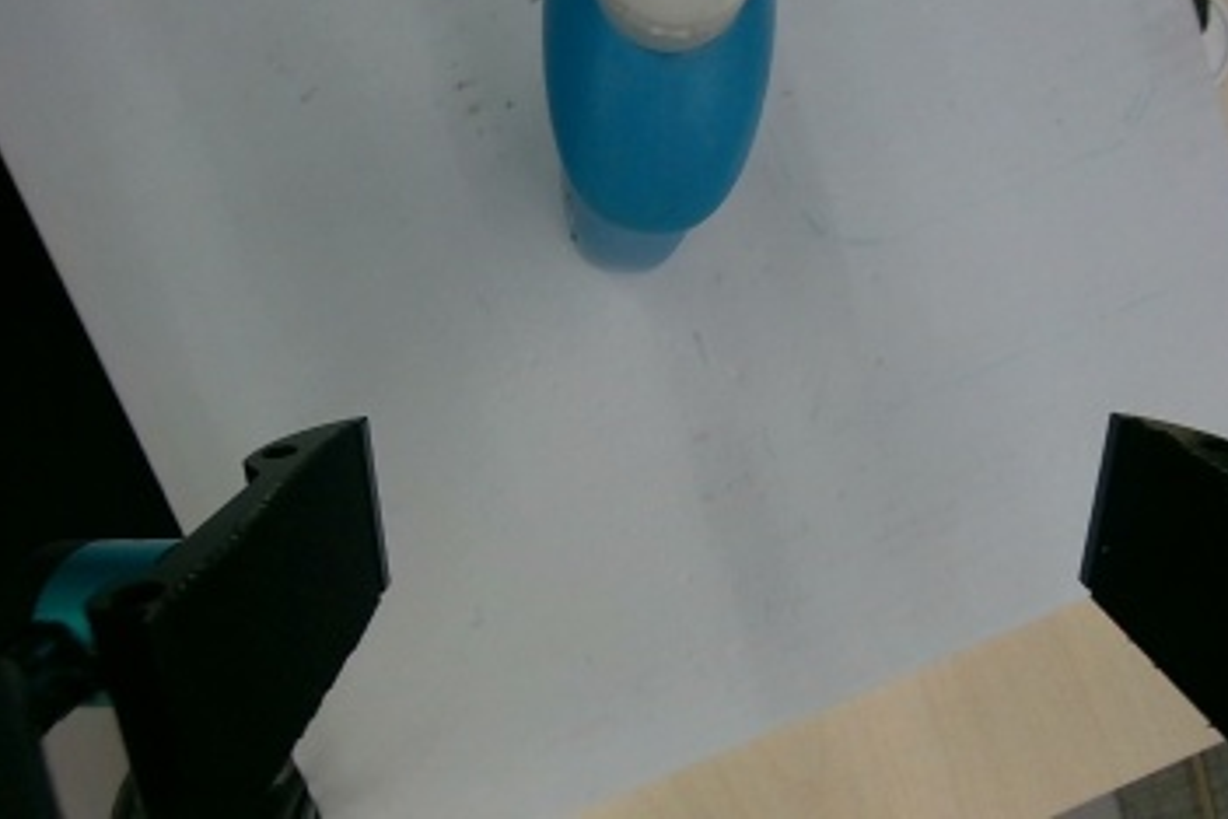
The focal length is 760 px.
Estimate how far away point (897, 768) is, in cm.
37.8
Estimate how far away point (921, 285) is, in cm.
34.6
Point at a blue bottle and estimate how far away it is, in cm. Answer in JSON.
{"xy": [659, 43], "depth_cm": 15.5}
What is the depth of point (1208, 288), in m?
0.36
